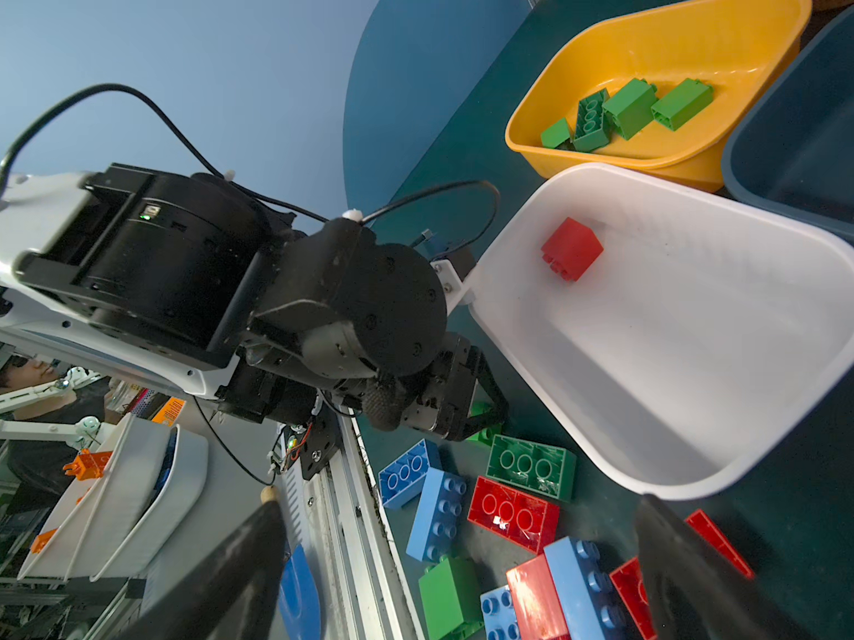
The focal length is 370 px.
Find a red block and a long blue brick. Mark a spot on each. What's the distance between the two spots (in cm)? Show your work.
Red block: pixel (509, 513), depth: about 28.0 cm
Long blue brick: pixel (431, 537), depth: about 29.6 cm
Gap across the image: about 6.5 cm
Depth gap = 29.6 - 28.0 = 1.6 cm
Straight-line distance = sqrt(gap across the image^2 + depth gap^2) = sqrt(6.5^2 + 1.6^2) = 6.7 cm
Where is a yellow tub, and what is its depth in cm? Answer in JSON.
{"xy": [723, 42], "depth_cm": 33.1}
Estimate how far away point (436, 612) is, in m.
0.26
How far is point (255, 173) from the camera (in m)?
0.67
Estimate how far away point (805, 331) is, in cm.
22.5
